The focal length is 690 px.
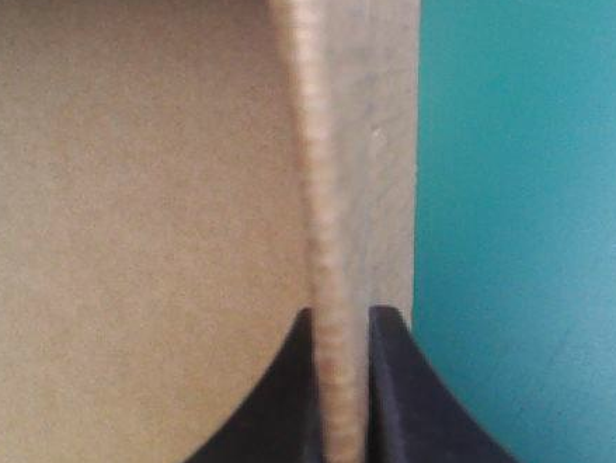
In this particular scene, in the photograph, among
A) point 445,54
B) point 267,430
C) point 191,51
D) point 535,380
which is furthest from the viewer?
point 445,54

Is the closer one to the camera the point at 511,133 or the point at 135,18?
the point at 135,18

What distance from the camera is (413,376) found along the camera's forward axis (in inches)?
3.73

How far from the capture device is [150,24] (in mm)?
203

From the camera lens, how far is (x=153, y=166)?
0.695 feet

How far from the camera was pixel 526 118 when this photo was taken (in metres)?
0.493

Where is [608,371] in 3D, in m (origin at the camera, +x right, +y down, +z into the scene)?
(0.174, 0.081, 0.404)

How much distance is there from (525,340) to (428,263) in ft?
0.272

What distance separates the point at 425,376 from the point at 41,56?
171mm

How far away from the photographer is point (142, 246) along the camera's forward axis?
0.218 metres

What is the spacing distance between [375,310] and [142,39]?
128mm

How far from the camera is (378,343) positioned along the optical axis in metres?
0.104

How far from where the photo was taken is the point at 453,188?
0.493 meters

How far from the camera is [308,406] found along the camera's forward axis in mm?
88

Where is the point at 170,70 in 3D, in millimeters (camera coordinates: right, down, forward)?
(-41, -48, 205)

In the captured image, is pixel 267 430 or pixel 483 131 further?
pixel 483 131

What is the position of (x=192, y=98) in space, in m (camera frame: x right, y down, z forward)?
(-0.034, -0.039, 0.205)

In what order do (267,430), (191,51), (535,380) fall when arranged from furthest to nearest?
(535,380), (191,51), (267,430)

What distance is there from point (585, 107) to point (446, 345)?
7.66 inches

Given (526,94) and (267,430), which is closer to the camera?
(267,430)

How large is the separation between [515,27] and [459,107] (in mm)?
82

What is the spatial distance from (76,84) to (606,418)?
335 millimetres

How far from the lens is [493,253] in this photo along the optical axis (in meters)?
0.461
